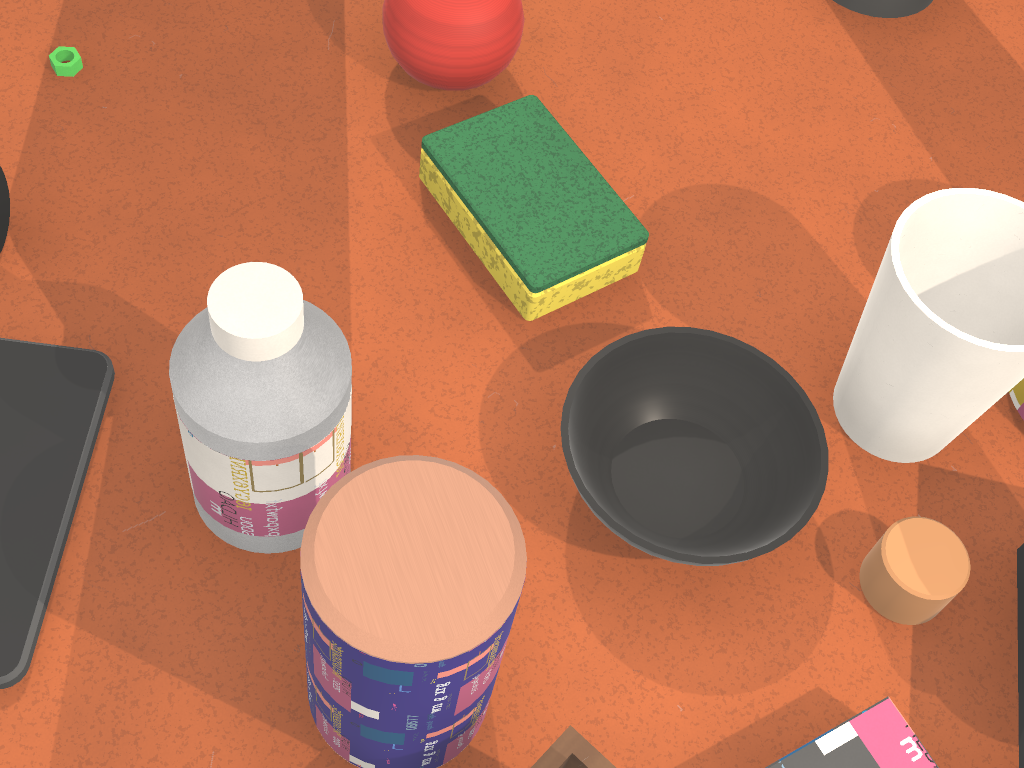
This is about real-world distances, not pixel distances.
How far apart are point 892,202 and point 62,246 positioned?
1.271 ft

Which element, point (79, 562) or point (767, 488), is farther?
point (767, 488)

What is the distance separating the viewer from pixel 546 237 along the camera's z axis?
56.8 cm

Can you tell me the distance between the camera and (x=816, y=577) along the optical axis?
1.725ft

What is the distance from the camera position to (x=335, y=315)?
22.33 inches

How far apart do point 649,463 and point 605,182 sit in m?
0.133

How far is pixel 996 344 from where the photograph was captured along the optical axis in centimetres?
46.8

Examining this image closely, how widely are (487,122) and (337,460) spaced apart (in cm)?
20.0

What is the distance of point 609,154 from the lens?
63.5cm

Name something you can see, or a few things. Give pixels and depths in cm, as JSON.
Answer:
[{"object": "cup", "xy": [921, 357], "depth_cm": 48.9}, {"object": "nut", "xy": [66, 56], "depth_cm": 62.6}]

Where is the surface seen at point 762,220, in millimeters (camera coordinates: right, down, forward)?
(119, -78, 623)

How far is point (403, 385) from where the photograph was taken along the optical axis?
1.811 feet

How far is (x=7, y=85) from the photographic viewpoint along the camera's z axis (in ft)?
2.019

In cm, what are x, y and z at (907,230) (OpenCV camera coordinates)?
(15.2, -5.9, 50.6)

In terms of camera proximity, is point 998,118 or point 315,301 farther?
point 998,118

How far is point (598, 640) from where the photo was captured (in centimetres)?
50.1

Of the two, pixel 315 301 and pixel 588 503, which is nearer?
pixel 588 503

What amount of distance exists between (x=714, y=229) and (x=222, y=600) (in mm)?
284
